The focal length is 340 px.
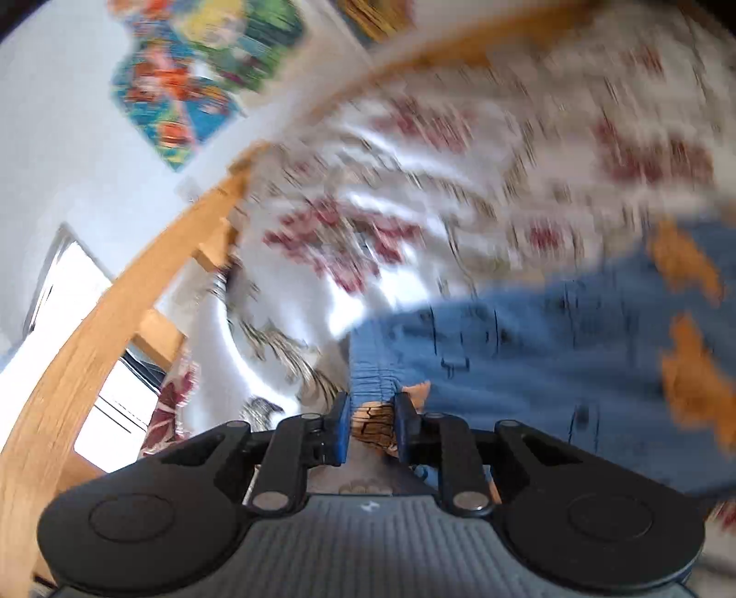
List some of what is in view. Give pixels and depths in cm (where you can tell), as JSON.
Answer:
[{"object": "wooden bed rail", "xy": [115, 322], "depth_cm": 27.5}, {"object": "bright window", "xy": [60, 294]}, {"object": "pants", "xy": [552, 349], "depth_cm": 18.6}]

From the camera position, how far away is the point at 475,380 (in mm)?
190

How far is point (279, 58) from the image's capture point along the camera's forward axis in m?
0.579

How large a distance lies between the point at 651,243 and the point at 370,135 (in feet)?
1.210

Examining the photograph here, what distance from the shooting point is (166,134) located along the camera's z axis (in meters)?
0.662

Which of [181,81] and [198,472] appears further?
[181,81]

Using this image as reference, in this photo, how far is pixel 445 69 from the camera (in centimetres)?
55.8

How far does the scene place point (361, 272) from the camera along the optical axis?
11.16 inches

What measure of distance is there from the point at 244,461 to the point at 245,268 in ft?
0.852

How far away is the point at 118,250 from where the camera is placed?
855 millimetres

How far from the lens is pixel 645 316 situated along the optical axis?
168mm

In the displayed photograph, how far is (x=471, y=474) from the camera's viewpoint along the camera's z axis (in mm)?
67

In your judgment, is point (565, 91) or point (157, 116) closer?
point (565, 91)

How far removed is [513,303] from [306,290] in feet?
0.510

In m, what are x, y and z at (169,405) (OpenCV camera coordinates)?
(-0.173, 0.073, 0.249)

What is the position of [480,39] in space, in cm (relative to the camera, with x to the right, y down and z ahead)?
(23.0, -59.0, 51.1)

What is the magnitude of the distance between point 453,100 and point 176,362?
532mm

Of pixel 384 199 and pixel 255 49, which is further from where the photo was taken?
pixel 255 49
